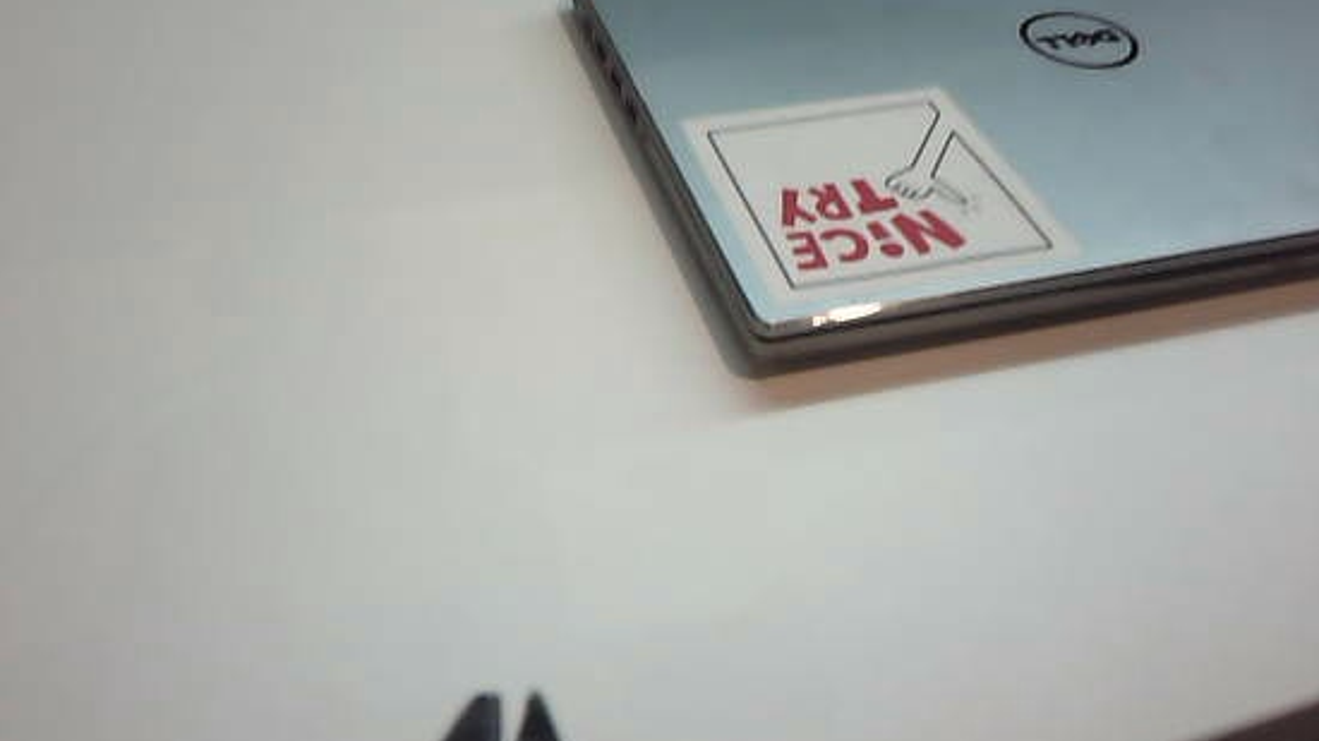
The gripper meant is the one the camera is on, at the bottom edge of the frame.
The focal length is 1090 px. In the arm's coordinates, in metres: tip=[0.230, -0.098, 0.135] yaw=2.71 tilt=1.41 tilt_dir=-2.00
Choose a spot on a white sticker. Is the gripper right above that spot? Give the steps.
White sticker: at (881, 190)
Where the gripper would land: below the picture
Error right in the picture ≈ 0.084 m
Error up in the picture ≈ 0.221 m
Picture right, in the arm's axes = (cos(yaw), sin(yaw)) = (cos(2.71), sin(2.71)) = (-0.908, 0.418)
Picture up, in the arm's axes = (-sin(yaw), cos(yaw)) = (-0.418, -0.908)
Move = error right × picture right + error up × picture up = 0.084 × (-0.908, 0.418) + 0.221 × (-0.418, -0.908) = (-0.169, -0.166) m
Target = tip + move = (0.230, -0.098) + (-0.169, -0.166) = (0.061, -0.264) m
Length of the move = √((-0.169)² + (-0.166)²) = 0.237 m
Lined up (within 0.02 m)? 0.237 ≥ 0.02, so no
